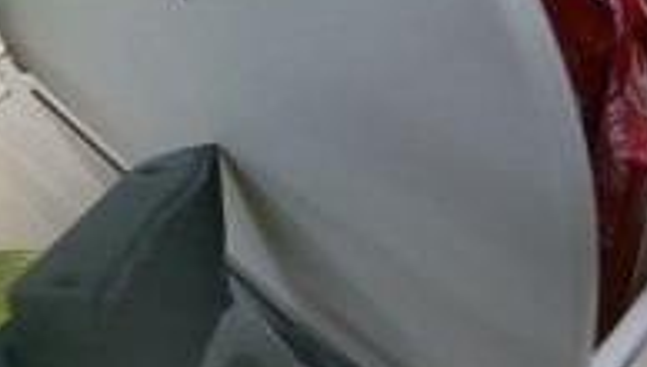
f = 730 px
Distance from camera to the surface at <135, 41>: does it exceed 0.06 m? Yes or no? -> Yes
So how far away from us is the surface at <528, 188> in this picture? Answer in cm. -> 6.0 cm.
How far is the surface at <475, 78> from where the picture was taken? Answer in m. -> Around 0.057 m.
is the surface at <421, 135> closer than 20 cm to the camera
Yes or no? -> Yes
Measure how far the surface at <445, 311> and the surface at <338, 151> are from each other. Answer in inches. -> It's about 1.1 in.
